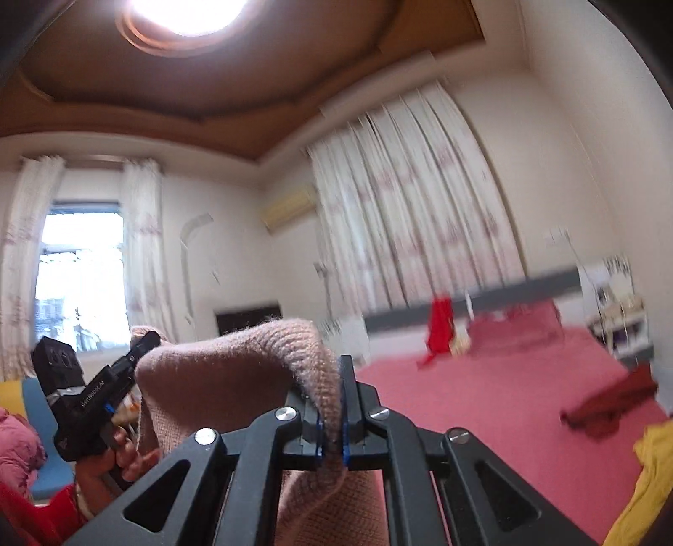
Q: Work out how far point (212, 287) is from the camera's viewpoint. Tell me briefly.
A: About 2.33 m from the camera.
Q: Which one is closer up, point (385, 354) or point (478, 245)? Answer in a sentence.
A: Point (478, 245) sits closer.
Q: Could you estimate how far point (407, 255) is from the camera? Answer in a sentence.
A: The camera is 2.06 m from point (407, 255).
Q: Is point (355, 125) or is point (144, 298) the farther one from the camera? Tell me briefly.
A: point (355, 125)
